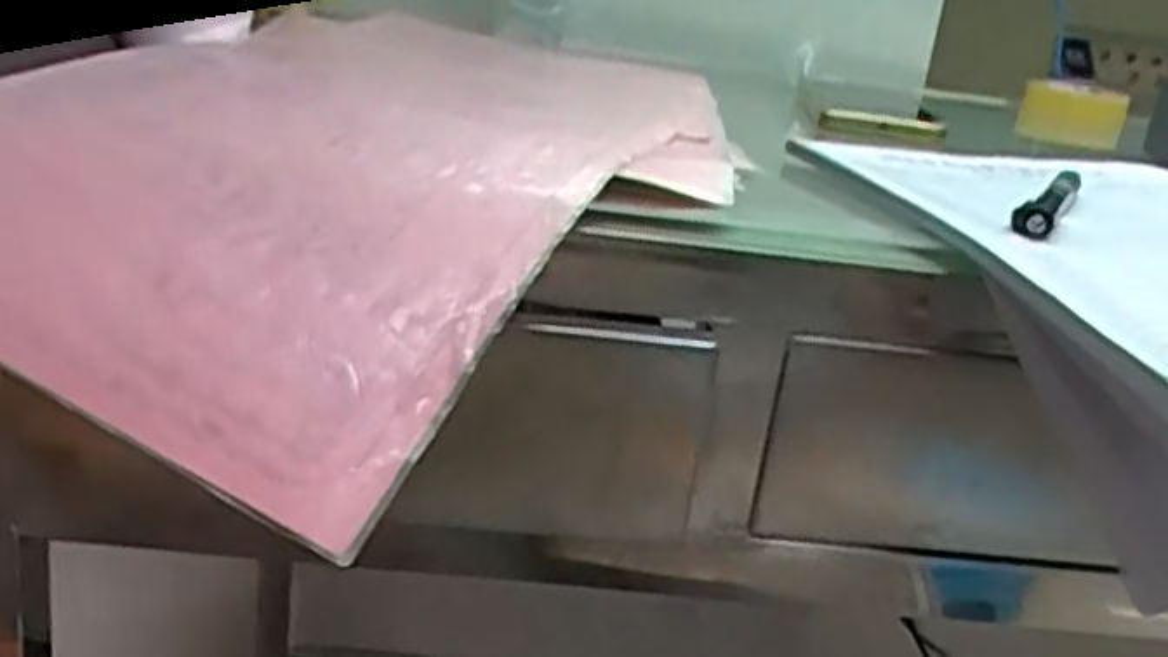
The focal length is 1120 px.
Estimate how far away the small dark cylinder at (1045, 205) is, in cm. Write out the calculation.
Opposite edges: (1012, 230), (1080, 175)
Real size ≈ 3.7 cm
Apparent size = sqrt((1080 - 1012)^2 + (230 - 175)^2) = 87 px
Depth = focal length * real size / apparent size = 1120 * 3.7 / 87 = 47.6 cm
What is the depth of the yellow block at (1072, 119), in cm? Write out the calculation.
Opposite edges: (1019, 104), (1124, 124)
Real size ≈ 9.7 cm
Apparent size = sqrt((1124 - 1019)^2 + (124 - 104)^2) = 107 px
Depth = focal length * real size / apparent size = 1120 * 9.7 / 107 = 101.5 cm
